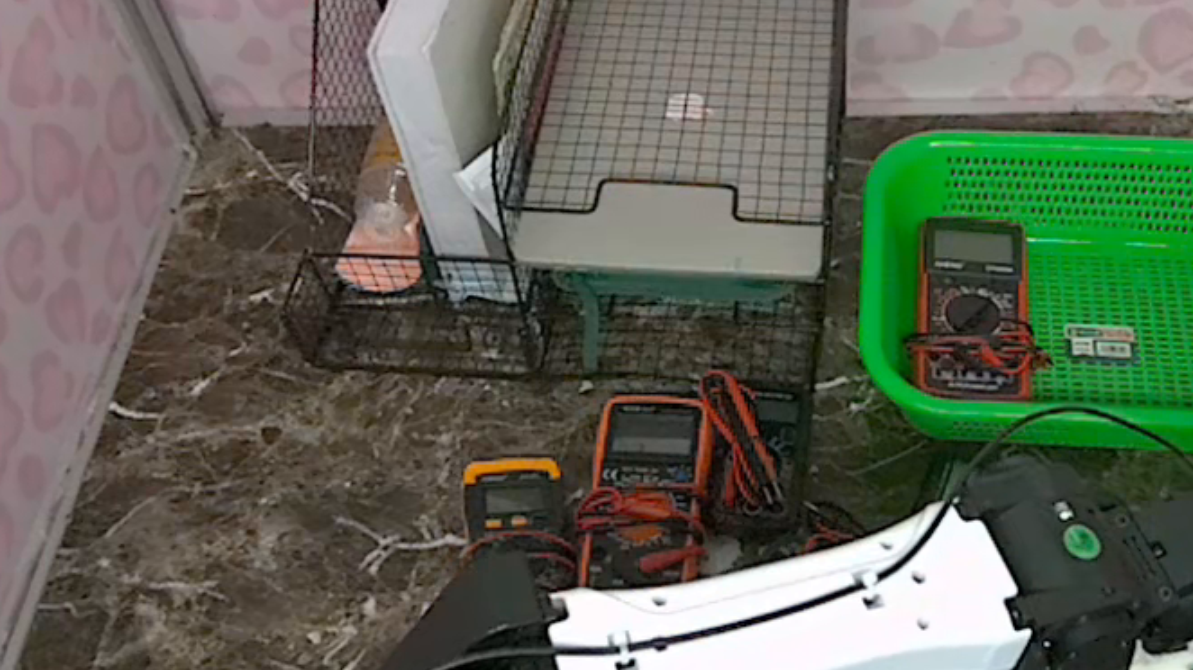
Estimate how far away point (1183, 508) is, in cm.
60.6
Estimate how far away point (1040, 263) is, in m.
1.114
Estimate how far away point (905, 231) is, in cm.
109.8
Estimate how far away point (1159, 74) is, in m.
1.251
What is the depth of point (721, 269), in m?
0.925
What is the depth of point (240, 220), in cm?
116.9
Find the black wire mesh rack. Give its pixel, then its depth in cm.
(561, 126), 106.4 cm
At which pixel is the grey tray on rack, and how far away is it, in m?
(658, 103), 1.081 m
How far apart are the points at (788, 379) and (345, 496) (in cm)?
34.1
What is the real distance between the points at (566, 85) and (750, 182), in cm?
26.2
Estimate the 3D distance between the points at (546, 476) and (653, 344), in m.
0.147
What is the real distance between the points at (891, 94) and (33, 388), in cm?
75.8
